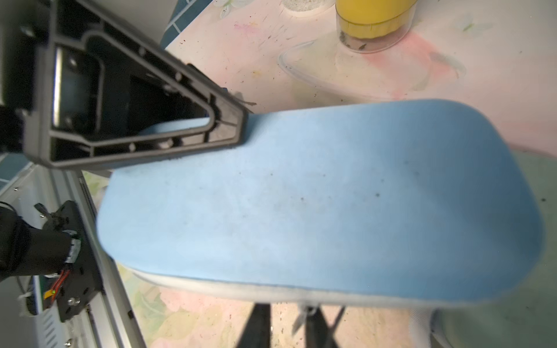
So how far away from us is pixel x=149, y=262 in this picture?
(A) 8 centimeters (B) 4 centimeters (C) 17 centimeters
(A) 8 centimeters
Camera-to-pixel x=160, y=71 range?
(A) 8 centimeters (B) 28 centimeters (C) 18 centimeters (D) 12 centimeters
(A) 8 centimeters
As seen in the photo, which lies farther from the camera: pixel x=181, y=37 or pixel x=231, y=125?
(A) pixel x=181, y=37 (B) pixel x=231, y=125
(A) pixel x=181, y=37
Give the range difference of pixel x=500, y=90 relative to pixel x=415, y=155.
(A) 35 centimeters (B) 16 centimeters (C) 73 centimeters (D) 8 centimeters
(B) 16 centimeters
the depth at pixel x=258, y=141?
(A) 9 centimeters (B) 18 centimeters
(A) 9 centimeters
